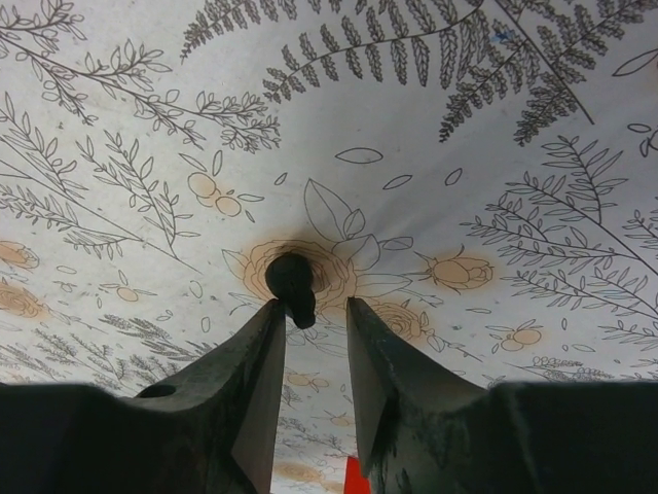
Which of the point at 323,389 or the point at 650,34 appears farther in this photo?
the point at 323,389

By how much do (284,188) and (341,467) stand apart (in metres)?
0.236

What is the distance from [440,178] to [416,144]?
0.50 inches

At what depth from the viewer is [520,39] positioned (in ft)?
0.311

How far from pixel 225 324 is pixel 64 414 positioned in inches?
6.35

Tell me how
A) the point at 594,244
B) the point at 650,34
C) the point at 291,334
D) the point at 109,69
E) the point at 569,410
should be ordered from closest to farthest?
the point at 569,410 → the point at 650,34 → the point at 109,69 → the point at 594,244 → the point at 291,334

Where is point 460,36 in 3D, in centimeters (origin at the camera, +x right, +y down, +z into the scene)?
(2.8, -4.5, 9.6)

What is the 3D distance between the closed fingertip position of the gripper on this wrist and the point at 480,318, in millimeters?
62

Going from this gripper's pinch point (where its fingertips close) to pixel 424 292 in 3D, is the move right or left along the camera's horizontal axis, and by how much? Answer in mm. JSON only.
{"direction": "right", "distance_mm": 38}

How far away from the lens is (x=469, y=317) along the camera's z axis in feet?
0.540

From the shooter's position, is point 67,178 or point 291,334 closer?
point 67,178

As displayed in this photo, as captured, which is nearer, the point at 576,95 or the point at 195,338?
the point at 576,95

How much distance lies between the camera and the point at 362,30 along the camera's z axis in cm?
9.8

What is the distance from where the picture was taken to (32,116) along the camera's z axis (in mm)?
125

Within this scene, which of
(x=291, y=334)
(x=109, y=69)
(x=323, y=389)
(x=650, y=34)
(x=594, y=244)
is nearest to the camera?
(x=650, y=34)

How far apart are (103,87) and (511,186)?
0.368 ft

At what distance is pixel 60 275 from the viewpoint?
180mm

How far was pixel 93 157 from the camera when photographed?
133 mm

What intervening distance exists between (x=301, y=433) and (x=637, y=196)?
0.710 ft

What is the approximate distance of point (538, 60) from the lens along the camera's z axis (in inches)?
3.84

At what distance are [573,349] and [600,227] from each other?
0.063m

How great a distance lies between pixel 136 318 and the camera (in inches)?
7.71

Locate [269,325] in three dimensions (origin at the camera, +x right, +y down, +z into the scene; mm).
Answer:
(-15, 20, 112)

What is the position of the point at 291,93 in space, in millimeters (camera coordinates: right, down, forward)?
(-9, -38, 110)

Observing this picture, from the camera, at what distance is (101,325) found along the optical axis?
0.205 meters

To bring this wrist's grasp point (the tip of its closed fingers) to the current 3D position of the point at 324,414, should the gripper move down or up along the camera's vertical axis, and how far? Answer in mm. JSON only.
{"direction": "down", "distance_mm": 71}

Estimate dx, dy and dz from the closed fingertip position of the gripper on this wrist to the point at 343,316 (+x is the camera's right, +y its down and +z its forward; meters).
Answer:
(0.010, 0.007, 0.025)
